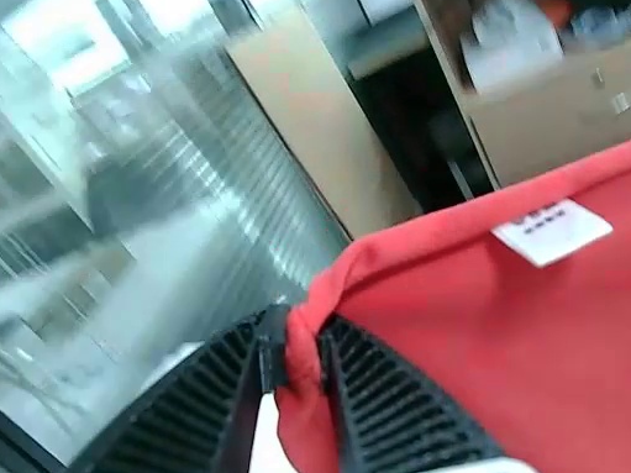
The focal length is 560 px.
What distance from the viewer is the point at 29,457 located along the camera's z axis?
53.9 centimetres

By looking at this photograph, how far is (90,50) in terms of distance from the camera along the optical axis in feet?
2.608

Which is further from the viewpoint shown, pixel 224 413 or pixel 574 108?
pixel 574 108

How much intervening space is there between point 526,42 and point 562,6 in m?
0.105

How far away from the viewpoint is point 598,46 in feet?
3.577

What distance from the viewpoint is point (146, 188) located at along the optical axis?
2.692ft

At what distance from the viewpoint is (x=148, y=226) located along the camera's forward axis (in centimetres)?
80.6

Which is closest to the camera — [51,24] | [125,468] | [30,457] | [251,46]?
[125,468]

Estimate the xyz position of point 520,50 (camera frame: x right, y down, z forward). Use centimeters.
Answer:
(42.7, -38.9, 116.8)

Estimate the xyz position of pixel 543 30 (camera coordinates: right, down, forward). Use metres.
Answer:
(0.462, -0.418, 1.134)

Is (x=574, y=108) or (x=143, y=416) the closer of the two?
(x=143, y=416)

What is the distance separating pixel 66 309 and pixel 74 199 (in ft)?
0.468

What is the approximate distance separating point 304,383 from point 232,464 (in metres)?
0.028

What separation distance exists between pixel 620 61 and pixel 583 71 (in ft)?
0.218

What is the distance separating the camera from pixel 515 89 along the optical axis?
1.167 meters

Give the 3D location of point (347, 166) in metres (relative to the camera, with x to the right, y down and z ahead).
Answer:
(0.077, -0.168, 1.336)

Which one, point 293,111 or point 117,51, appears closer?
point 117,51

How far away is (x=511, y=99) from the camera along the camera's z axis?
1188 millimetres

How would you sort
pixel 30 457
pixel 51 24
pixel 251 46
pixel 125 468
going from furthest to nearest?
pixel 251 46 > pixel 51 24 > pixel 30 457 > pixel 125 468

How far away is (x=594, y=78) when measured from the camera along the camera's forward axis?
1124 mm

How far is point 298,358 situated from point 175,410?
0.032 m

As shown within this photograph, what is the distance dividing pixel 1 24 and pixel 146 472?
765mm

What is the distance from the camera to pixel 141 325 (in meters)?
0.743
